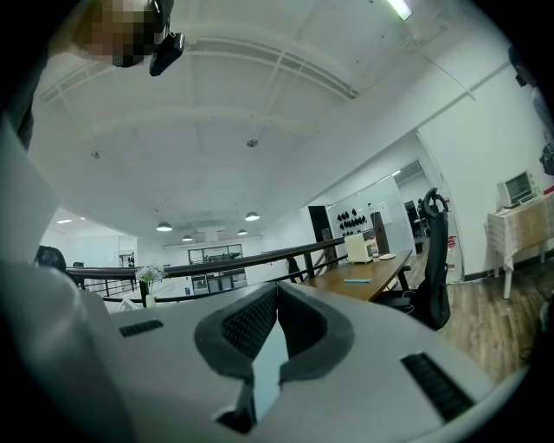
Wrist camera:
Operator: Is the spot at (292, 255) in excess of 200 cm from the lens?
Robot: no
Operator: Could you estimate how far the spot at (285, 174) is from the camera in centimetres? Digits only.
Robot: 406
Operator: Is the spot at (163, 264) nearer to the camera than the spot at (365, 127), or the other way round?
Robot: spot at (365, 127)
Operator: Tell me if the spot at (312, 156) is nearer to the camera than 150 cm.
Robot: no
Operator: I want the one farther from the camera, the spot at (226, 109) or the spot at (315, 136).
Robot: spot at (315, 136)
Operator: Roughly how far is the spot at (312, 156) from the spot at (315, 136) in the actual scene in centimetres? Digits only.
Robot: 49
